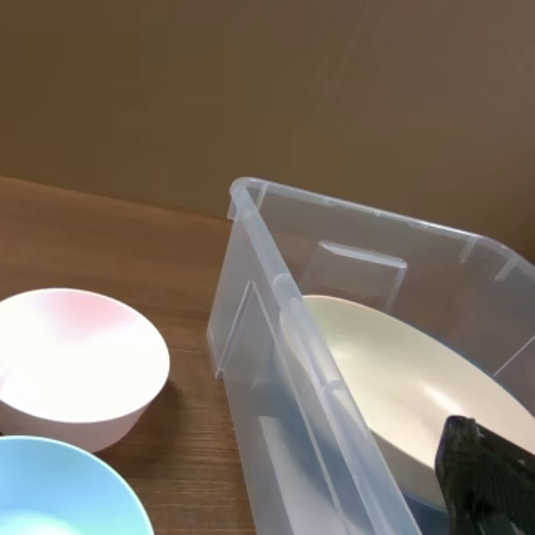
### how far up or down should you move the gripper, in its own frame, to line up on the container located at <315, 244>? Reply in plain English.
The up/down offset of the container located at <315, 244> from the tool axis, in the gripper's own frame, is 0.093m down.

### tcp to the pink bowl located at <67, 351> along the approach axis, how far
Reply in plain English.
The remaining forward travel before the fingers are even with the pink bowl located at <67, 351> is 0.212m.

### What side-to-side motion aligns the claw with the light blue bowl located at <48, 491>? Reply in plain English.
Measured left/right from the fingertips, the light blue bowl located at <48, 491> sits 0.080m to the left.

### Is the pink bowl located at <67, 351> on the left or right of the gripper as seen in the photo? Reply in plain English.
For alignment with the pink bowl located at <67, 351>, the direction of travel is left.

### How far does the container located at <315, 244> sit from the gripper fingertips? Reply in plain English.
The container located at <315, 244> is located 0.341m from the end effector's fingertips.

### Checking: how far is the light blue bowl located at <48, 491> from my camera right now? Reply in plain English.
The depth of the light blue bowl located at <48, 491> is 0.239m.

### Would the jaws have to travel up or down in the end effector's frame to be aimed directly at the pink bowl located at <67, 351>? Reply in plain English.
For pointing at the pink bowl located at <67, 351>, the required vertical shift in the tool frame is down.

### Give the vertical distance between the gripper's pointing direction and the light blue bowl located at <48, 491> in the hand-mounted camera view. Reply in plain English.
In the end effector frame, the vertical misalignment between the approach axis and the light blue bowl located at <48, 491> is 0.132m down.

